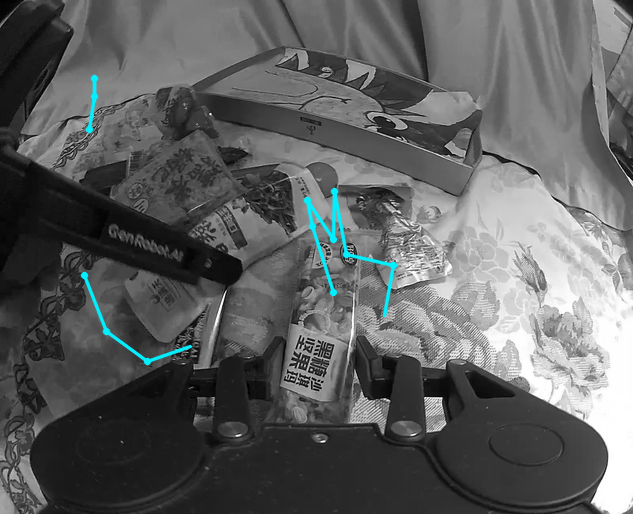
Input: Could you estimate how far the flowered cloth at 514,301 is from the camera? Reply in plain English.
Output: Roughly 20.3 cm from the viewpoint.
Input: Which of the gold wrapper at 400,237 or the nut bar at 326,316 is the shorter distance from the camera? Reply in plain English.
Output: The nut bar is closest.
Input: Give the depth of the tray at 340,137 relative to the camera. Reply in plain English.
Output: Roughly 27.4 cm.
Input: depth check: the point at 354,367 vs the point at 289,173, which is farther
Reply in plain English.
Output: It's the point at 289,173.
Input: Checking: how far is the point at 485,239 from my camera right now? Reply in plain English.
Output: Somewhere near 23.3 cm.
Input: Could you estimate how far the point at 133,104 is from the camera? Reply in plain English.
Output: About 32.4 cm.
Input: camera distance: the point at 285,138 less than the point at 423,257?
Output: No
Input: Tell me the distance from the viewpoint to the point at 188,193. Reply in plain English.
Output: 20.9 cm or so.
